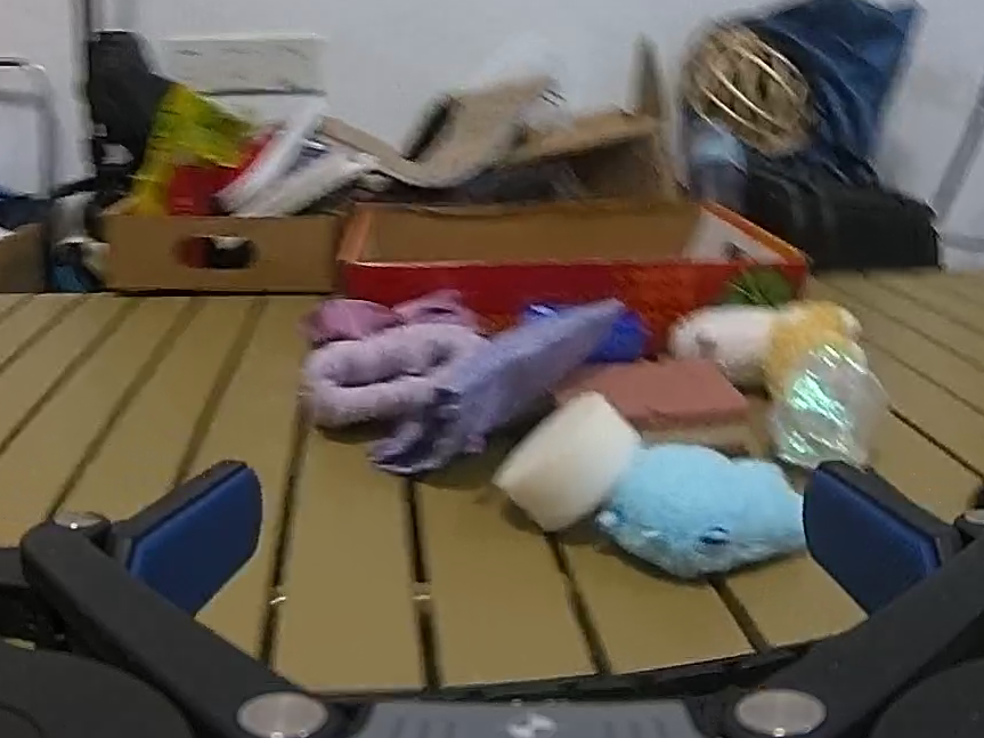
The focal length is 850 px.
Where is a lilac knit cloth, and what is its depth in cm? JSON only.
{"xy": [492, 386], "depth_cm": 39.4}
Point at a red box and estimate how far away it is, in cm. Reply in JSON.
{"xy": [415, 242], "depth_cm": 78.2}
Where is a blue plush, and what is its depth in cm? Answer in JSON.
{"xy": [688, 509], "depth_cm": 32.4}
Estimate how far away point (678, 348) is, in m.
0.531
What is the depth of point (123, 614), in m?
0.072
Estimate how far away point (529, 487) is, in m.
0.354
